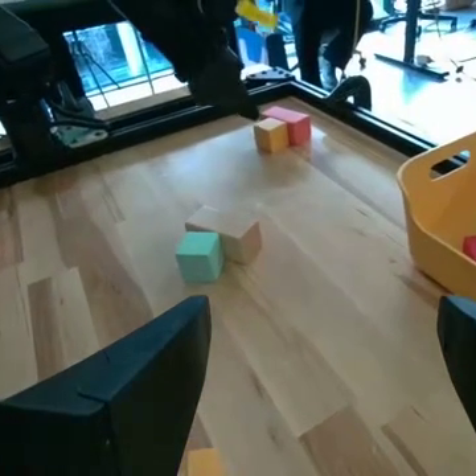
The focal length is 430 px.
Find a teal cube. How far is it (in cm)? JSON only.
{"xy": [200, 254], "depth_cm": 34.2}
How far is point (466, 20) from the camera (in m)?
3.78
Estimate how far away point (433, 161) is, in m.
0.34
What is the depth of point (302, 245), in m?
0.39
